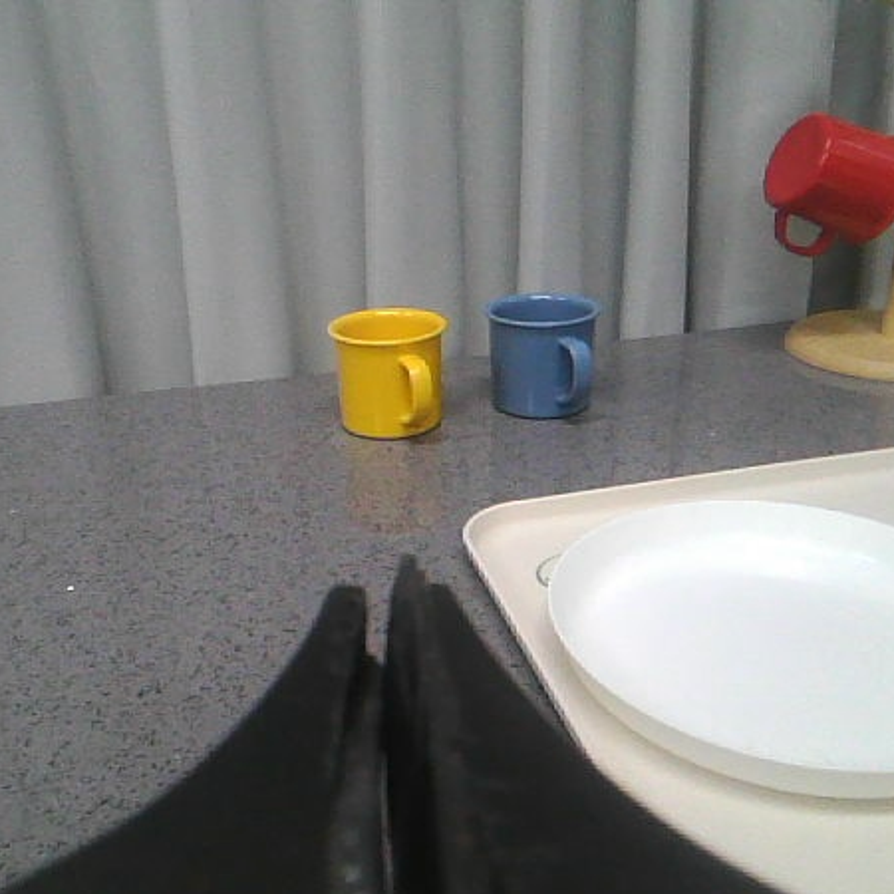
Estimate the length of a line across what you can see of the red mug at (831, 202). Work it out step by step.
Actual size: about 9.0 cm
Endpoints: (815, 255), (856, 126)
Size in pixels = sqrt((856 - 815)^2 + (255 - 126)^2) = 135 px
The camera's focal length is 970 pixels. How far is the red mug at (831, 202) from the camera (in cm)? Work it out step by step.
Depth = focal length * actual size / size in pixels = 970 * 9.0 / 135 = 64.7 cm
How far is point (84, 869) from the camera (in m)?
0.061
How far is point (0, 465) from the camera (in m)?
0.624
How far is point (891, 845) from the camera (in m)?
0.304
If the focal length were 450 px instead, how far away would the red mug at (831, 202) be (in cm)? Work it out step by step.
Depth = focal length * actual size / size in pixels = 450 * 9.0 / 135 = 30.0 cm
